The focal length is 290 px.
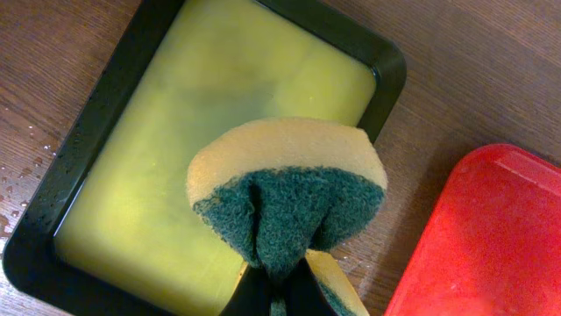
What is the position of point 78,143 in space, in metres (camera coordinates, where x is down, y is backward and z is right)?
(-0.011, -0.196, -0.141)

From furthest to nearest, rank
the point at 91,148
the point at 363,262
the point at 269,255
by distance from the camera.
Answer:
the point at 363,262
the point at 91,148
the point at 269,255

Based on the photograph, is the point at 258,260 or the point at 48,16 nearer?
the point at 258,260

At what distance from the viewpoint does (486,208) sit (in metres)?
0.253

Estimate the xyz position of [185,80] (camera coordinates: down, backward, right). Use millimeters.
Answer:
(-63, -229, -78)

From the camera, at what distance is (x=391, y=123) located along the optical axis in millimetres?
248

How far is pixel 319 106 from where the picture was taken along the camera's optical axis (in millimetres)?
238

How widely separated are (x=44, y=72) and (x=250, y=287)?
26.1cm

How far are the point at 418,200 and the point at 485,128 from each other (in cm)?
9.0

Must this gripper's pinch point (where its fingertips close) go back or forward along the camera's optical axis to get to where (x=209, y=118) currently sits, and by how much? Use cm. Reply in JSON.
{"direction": "forward", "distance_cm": 13.6}

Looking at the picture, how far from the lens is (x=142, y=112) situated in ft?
0.742

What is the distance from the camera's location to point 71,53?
0.741ft

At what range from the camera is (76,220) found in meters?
0.222

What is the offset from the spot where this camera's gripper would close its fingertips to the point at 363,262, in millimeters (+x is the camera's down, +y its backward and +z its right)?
(57, -152, 72)

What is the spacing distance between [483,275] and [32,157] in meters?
0.395

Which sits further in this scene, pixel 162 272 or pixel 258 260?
pixel 162 272

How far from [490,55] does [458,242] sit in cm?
17.1

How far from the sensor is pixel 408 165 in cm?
25.0

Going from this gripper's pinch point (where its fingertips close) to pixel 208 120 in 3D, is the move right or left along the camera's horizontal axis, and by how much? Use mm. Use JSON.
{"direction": "left", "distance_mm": 59}

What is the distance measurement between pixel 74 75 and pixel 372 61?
240mm

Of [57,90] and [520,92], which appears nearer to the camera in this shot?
[57,90]

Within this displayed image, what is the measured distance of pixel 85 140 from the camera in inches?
7.93

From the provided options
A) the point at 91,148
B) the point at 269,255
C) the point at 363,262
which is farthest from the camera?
the point at 363,262

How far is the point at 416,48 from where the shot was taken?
24.9 cm

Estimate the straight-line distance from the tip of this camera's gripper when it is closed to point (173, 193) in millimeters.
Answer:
160

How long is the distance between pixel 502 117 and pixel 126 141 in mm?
327

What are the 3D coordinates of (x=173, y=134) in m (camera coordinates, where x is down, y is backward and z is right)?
(-0.019, -0.229, -0.087)
